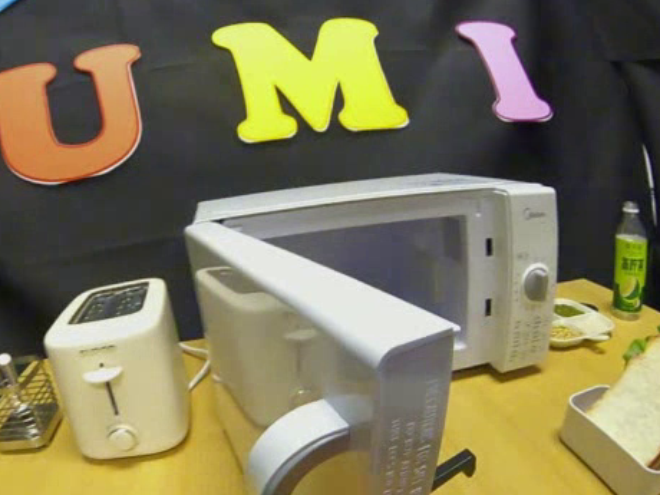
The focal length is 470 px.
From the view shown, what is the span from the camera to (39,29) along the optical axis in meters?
0.635

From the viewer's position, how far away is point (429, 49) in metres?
0.898

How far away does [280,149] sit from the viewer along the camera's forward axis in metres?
0.810

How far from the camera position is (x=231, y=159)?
778mm

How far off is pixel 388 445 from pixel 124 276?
2.264 ft

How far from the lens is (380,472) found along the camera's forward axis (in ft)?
0.409

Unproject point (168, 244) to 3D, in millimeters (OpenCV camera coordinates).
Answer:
(-269, -9, 738)

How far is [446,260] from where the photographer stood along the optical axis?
53.4cm

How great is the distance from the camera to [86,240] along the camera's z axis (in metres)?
0.684

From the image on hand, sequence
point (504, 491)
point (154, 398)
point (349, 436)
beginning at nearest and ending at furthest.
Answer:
point (349, 436), point (504, 491), point (154, 398)

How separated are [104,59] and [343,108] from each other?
0.442 m

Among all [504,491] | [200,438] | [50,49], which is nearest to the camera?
[504,491]

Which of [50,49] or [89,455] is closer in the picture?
[89,455]

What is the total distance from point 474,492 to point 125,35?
0.895 meters

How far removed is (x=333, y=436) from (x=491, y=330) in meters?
0.424

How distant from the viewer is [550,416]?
16.44 inches

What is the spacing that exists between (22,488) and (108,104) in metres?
0.683

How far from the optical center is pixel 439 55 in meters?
0.898

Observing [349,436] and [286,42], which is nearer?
[349,436]

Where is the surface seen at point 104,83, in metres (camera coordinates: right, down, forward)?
(-0.357, -0.344, 0.687)

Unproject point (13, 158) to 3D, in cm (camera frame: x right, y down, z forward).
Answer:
(-50.9, -20.0, 63.0)

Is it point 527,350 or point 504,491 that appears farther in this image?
point 527,350

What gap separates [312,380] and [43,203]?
69.1cm
